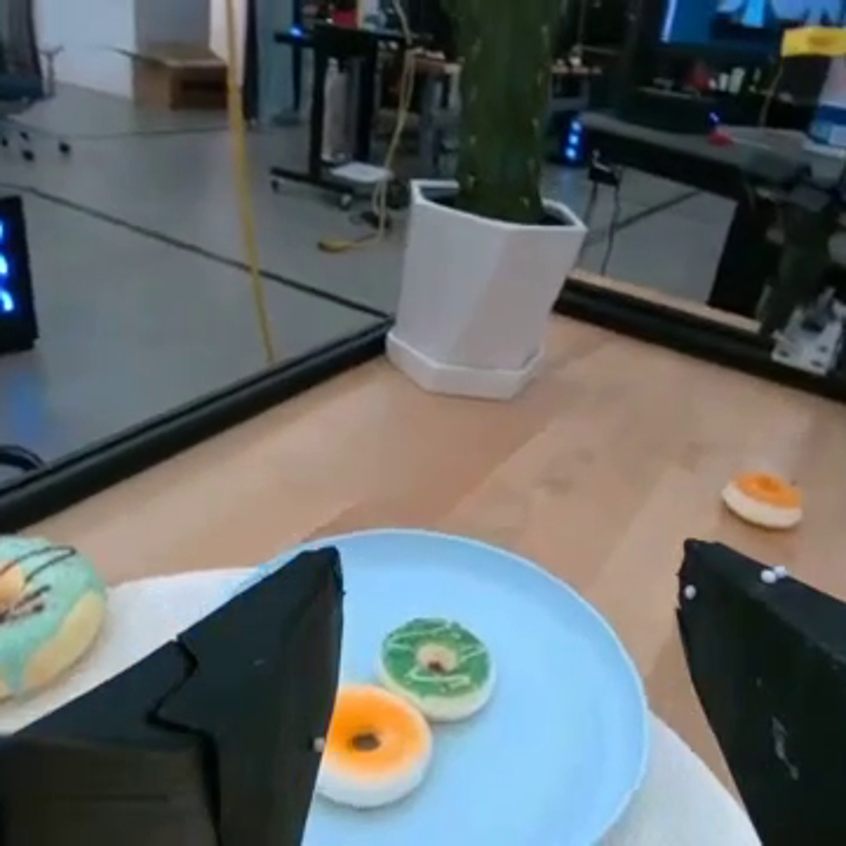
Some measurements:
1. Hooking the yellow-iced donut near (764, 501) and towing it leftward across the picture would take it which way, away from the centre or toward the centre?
toward the centre
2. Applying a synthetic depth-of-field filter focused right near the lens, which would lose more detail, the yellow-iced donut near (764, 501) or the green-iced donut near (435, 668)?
the yellow-iced donut
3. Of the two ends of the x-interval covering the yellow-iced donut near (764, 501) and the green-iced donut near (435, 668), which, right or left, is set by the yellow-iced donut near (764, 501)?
right
